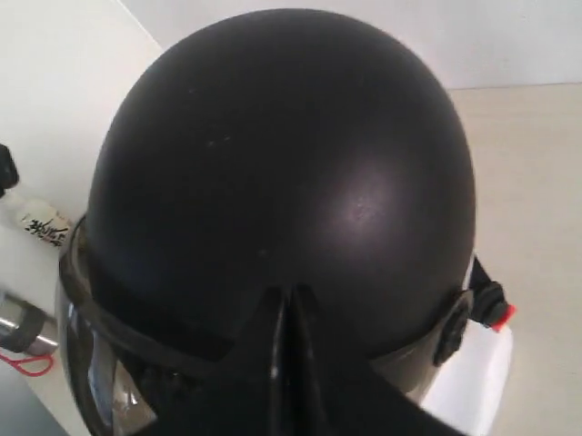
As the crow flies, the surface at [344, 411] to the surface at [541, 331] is 47.0 cm.
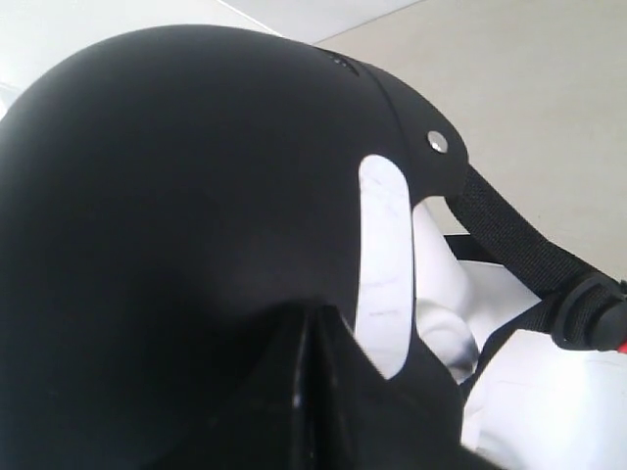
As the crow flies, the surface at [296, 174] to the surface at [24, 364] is 7.2 cm.
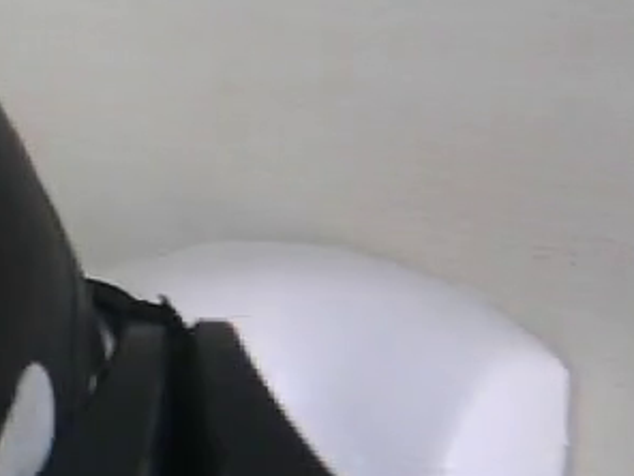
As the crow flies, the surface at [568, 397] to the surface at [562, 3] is 13.5 cm.
